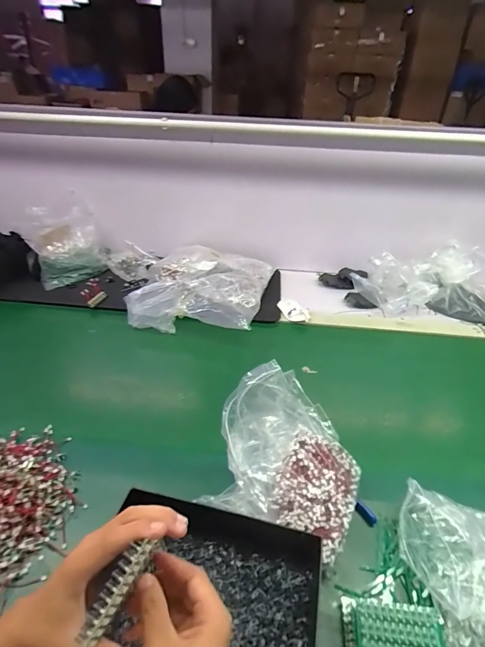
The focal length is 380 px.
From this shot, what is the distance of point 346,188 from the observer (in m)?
1.064

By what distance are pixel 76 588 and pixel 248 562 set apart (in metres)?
0.215

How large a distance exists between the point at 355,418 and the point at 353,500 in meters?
0.346

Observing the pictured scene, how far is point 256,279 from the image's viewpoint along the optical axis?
3.271 feet

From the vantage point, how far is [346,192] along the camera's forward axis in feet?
3.530

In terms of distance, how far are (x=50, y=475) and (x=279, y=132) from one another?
0.889 meters

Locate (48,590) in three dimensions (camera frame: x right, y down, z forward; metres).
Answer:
(-0.151, 0.208, 0.297)

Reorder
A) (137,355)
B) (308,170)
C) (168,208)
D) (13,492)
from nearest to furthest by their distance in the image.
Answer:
(13,492), (137,355), (308,170), (168,208)

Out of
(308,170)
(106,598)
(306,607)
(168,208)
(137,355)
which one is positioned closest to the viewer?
(106,598)

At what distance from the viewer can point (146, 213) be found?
115.1cm

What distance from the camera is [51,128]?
3.291 ft

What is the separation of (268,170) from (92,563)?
96.4 centimetres

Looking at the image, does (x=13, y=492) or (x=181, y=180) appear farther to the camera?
(x=181, y=180)

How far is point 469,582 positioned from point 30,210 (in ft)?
4.181

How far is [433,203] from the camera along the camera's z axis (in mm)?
1091

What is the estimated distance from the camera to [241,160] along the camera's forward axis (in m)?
1.011

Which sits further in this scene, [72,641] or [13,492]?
[13,492]

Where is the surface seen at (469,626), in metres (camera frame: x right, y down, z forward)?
(0.246, 0.329, 0.415)

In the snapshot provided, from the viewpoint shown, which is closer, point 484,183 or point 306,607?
point 306,607

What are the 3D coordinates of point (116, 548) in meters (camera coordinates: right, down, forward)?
(-0.094, 0.169, 0.287)

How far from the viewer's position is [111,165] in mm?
1048

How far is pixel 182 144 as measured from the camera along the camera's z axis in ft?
3.266

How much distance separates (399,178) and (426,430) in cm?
66.5
